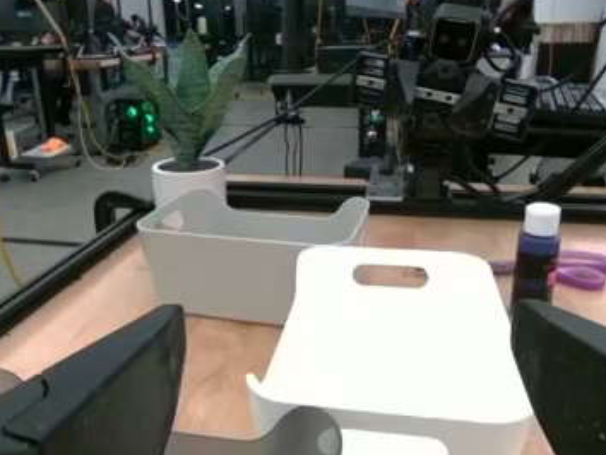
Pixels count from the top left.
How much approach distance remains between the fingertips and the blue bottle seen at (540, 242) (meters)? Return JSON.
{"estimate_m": 0.309}
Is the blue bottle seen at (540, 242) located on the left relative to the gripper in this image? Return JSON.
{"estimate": false}
